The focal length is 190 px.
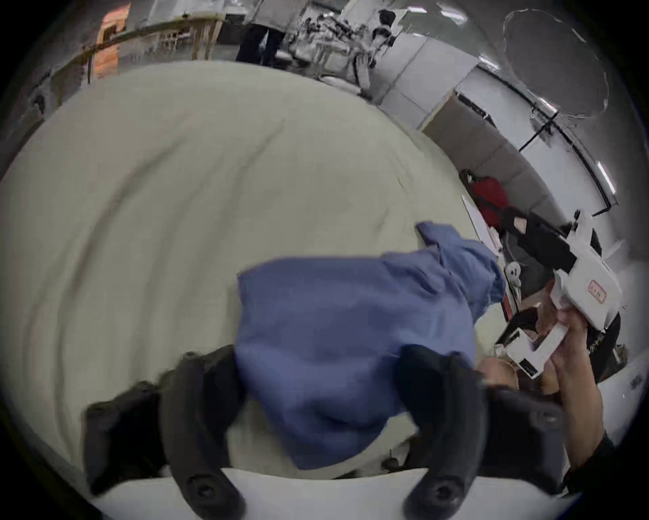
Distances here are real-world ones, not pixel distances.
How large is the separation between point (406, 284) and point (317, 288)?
7.5 cm

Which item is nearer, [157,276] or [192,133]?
[157,276]

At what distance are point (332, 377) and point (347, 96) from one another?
37.03 inches

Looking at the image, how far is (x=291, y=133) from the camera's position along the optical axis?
0.262 m

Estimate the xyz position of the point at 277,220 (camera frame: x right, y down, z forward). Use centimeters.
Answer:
(-4.4, -3.7, 17.1)

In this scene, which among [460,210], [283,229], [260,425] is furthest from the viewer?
[460,210]

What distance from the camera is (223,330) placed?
111mm

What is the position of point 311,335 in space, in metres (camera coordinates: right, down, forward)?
(-0.008, 0.042, 0.103)

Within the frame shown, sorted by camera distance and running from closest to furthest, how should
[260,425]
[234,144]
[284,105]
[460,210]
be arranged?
[260,425]
[234,144]
[284,105]
[460,210]

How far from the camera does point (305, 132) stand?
0.280 metres

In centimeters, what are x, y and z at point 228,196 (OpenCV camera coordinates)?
(-9.0, -6.0, 16.0)

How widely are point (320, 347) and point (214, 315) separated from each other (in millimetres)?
74

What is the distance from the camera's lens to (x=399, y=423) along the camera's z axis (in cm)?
13.3

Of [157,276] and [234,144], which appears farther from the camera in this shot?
[234,144]

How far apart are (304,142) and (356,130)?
0.216 metres

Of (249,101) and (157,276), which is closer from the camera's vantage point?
(157,276)

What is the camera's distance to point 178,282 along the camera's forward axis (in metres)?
0.109

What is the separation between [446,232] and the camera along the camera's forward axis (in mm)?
276

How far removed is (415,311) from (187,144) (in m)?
0.295

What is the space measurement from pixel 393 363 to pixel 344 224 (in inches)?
5.84

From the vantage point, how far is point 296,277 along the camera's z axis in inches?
4.98

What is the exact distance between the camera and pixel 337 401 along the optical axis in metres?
0.081

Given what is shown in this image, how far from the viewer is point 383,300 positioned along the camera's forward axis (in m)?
0.127
